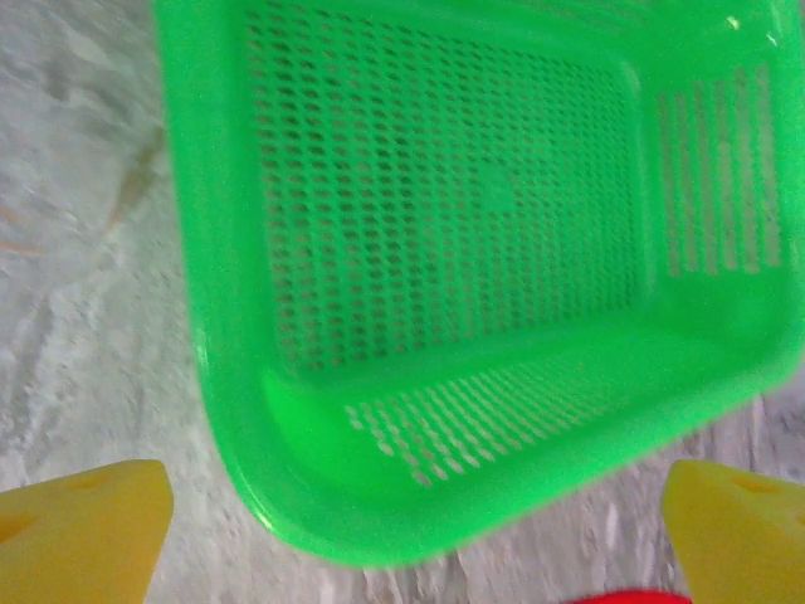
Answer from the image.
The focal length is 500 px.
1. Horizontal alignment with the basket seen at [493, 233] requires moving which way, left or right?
Right, judging by the image.
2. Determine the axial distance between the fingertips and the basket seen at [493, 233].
0.21 m more.
